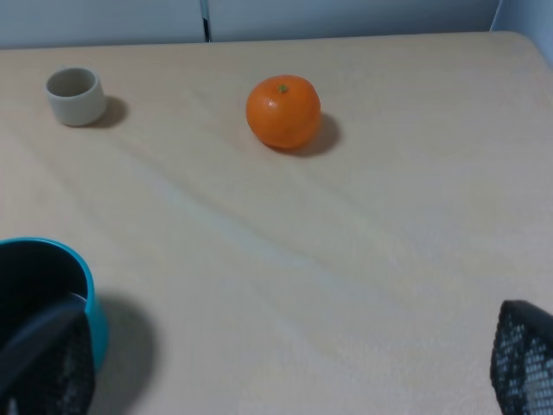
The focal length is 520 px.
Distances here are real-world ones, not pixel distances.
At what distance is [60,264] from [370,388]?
0.24 meters

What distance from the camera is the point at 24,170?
51.0 cm

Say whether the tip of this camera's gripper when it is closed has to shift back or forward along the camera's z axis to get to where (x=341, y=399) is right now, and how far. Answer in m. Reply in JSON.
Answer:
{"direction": "forward", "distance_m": 0.250}

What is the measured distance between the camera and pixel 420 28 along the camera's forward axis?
686mm

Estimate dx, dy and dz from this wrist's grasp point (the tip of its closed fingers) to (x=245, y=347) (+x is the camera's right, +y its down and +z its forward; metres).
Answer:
(-0.027, 0.074, 0.275)

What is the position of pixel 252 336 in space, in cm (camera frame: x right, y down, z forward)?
(-2.0, 9.8, 40.1)

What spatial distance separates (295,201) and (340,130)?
108 mm

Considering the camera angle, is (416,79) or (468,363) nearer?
(468,363)

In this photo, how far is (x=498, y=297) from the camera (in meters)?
0.42

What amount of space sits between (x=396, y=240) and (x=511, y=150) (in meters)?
0.17

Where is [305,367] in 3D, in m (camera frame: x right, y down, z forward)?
(0.020, 0.116, 0.385)

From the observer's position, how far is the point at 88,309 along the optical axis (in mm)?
344

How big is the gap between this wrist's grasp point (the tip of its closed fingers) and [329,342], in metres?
0.29

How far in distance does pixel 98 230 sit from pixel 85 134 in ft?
0.42

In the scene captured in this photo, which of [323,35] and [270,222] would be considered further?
[323,35]

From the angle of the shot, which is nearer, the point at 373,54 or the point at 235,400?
the point at 235,400

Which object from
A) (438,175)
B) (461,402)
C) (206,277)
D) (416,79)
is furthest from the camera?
(416,79)

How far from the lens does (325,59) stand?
63.0 centimetres

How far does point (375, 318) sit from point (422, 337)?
0.122 feet

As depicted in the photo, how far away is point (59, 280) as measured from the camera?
1.340ft

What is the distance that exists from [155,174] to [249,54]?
0.703 feet

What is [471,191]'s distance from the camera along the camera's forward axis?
496 millimetres

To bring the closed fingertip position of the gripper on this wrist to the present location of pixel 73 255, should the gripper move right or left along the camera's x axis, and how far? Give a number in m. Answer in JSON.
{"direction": "left", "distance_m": 0.145}

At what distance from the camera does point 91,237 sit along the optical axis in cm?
46.1

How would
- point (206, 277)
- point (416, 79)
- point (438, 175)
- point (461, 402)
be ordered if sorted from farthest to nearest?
point (416, 79) > point (438, 175) > point (206, 277) > point (461, 402)

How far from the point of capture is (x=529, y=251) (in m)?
0.45

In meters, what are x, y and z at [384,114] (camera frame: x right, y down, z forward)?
(0.114, -0.100, 0.566)
